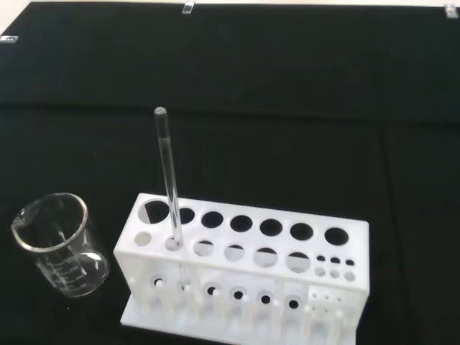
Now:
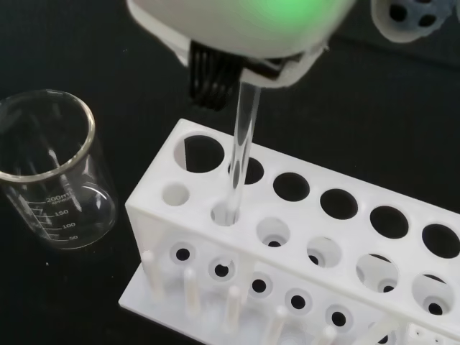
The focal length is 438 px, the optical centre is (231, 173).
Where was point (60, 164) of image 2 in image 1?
[67, 238]
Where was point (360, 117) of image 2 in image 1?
[266, 167]
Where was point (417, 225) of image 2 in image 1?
[287, 225]
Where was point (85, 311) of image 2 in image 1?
[99, 332]
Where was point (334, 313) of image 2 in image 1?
[263, 297]
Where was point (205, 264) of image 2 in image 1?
[174, 285]
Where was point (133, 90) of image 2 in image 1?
[106, 180]
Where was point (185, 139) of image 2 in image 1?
[145, 205]
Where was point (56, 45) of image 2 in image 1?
[45, 160]
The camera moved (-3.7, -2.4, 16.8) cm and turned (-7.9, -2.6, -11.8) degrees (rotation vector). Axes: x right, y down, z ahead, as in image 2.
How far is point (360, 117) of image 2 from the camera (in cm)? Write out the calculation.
In image 1: (266, 167)
Lens distortion: small
Corrected for the turn = (266, 167) rotated by (7.9, 2.6, 11.8) degrees = (293, 116)
Parallax in x = 293 − 360 = -67 px
Pixels from centre = 293 − 231 = 62 px
Depth = (focal length × move right − pixels from centre × move ahead) ÷ parallax = (438 × (-3.7) − 62 × 16.8) ÷ (-67) = (-1620.6 − 1041.6) ÷ (-67) = -2662.2 ÷ (-67) = 39.7 cm
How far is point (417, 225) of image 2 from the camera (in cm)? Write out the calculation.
In image 1: (287, 225)
Lens distortion: small
Corrected for the turn = (287, 225) rotated by (7.9, 2.6, 11.8) degrees = (301, 177)
Parallax in x = 301 − 417 = -116 px
Pixels from centre = 301 − 231 = 70 px
Depth = (focal length × move right − pixels from centre × move ahead) ÷ parallax = (438 × (-3.7) − 70 × 16.8) ÷ (-116) = (-1620.6 − 1176) ÷ (-116) = -2796.6 ÷ (-116) = 24.1 cm
